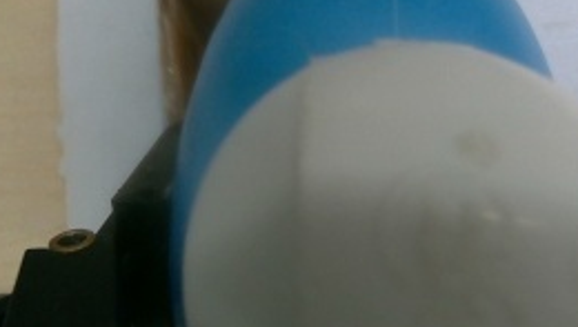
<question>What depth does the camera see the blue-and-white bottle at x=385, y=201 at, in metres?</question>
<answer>0.060</answer>
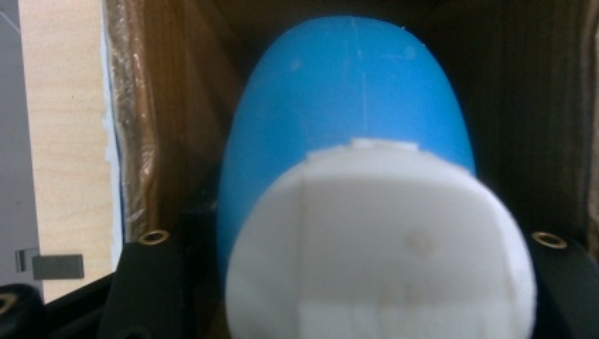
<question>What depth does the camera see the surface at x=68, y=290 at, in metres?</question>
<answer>0.270</answer>
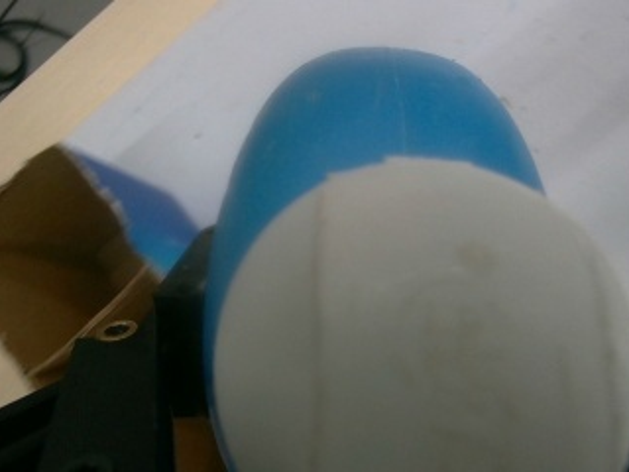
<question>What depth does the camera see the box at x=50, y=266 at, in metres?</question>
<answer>0.341</answer>
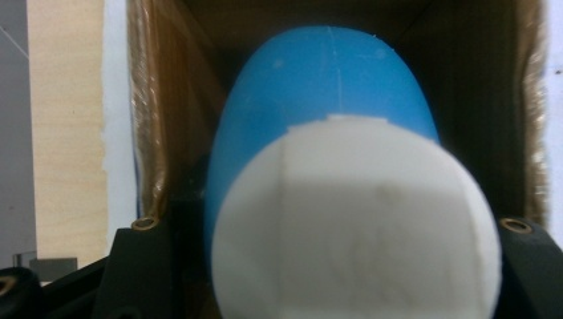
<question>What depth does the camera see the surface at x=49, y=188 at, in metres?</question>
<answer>0.274</answer>
